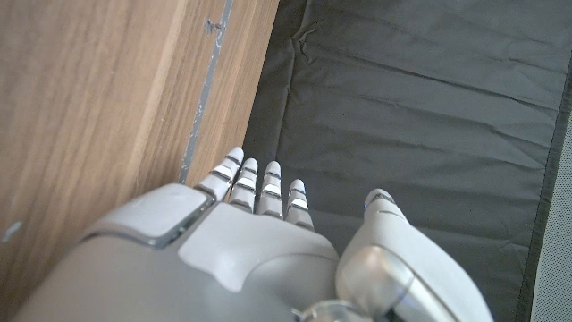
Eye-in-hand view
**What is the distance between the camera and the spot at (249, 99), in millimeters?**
468 millimeters.

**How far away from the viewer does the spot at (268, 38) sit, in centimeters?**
51.3 centimeters.

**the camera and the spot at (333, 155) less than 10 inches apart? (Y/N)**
N.

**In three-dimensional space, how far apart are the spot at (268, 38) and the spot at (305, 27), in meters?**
0.102 meters.

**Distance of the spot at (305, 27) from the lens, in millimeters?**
523 millimeters.

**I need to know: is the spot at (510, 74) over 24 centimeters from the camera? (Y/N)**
Y.

